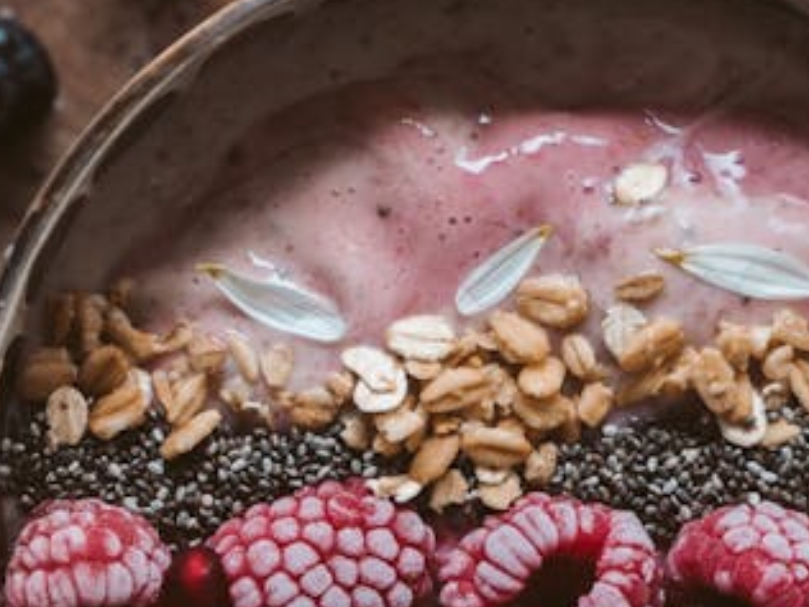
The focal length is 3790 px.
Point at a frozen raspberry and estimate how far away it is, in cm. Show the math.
Pixel: (328, 572)
Edges: (216, 534), (426, 598)
Size in pixels = sqrt((426 - 216)^2 + (598 - 534)^2) = 220 px
Real size ≈ 2.2 cm
Depth = focal length * real size / size in pixels = 3790 * 2.2 / 220 = 37.9 cm
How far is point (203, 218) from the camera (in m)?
0.39
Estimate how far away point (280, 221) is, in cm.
38.9
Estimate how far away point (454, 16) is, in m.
0.39
